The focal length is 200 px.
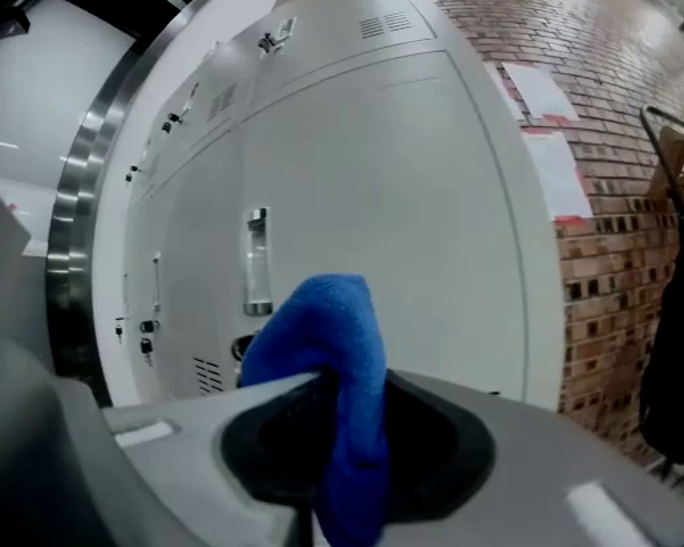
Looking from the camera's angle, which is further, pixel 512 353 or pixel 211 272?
pixel 211 272

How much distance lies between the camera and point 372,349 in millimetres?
93

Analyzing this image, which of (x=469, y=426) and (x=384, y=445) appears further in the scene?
(x=384, y=445)

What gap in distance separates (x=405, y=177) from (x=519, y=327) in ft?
0.46

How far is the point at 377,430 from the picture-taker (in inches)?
3.27

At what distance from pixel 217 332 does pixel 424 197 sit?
0.876ft

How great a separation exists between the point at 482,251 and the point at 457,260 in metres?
0.02

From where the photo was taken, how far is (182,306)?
262 mm

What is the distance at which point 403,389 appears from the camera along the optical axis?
0.08m

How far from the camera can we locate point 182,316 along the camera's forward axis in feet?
0.86

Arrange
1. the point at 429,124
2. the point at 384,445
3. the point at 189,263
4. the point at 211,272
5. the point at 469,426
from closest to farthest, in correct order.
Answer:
1. the point at 469,426
2. the point at 384,445
3. the point at 429,124
4. the point at 211,272
5. the point at 189,263

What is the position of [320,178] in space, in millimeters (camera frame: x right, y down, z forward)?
(-20, -86, 171)

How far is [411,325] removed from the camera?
5.45 inches

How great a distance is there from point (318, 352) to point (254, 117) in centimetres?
29.5

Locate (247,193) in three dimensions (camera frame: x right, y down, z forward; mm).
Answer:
(-107, -90, 209)

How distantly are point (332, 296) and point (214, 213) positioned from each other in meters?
0.23

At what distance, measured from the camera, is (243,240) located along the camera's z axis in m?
0.21

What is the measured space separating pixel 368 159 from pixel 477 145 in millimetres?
89

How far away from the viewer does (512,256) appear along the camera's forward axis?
111 millimetres

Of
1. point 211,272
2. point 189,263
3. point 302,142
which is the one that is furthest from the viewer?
point 189,263

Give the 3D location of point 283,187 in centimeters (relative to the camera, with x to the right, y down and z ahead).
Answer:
(-5.9, -8.5, 18.7)

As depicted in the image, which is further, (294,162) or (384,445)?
(294,162)

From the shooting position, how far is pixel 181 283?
26.5 cm
